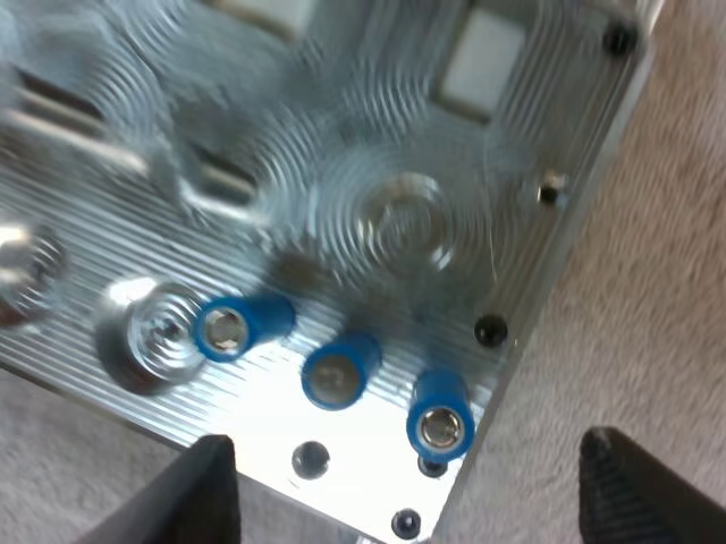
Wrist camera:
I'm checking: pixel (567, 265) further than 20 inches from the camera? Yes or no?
no
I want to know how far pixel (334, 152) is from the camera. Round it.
9 inches
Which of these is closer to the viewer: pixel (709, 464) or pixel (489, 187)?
pixel (489, 187)
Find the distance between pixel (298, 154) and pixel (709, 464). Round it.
8 inches
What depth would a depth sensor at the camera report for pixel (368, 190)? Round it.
9 inches
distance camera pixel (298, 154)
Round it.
9 inches
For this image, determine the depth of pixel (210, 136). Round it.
9 inches
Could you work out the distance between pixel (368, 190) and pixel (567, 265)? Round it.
4 inches
